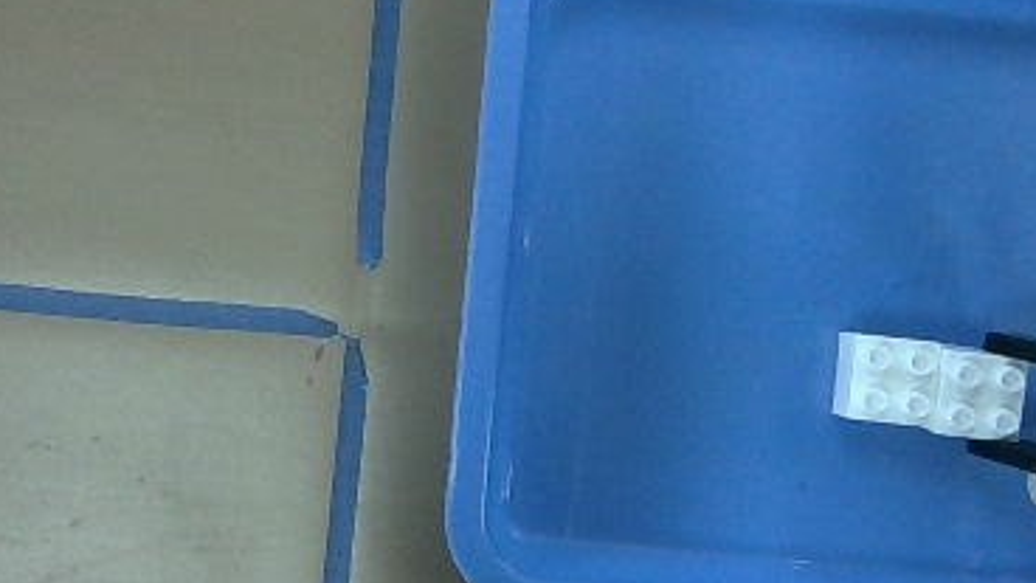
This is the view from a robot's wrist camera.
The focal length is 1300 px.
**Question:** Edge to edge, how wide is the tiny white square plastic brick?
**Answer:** 32 mm

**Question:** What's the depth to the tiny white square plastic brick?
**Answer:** 488 mm

